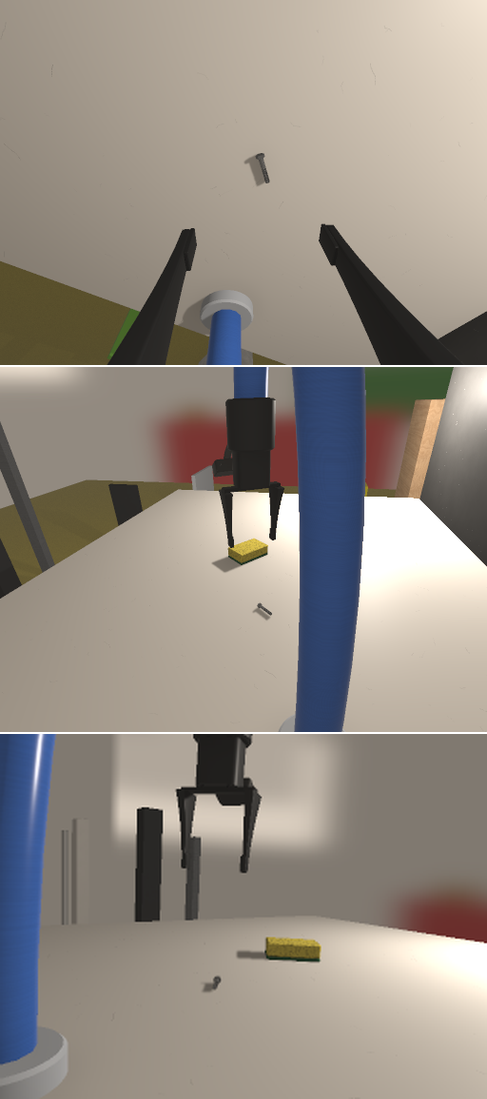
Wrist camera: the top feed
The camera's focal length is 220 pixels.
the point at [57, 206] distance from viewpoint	0.295 metres
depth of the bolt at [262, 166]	0.265 metres
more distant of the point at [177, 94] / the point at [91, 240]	the point at [91, 240]
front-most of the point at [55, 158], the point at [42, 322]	the point at [55, 158]
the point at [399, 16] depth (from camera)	0.208 metres
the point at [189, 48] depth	0.218 metres
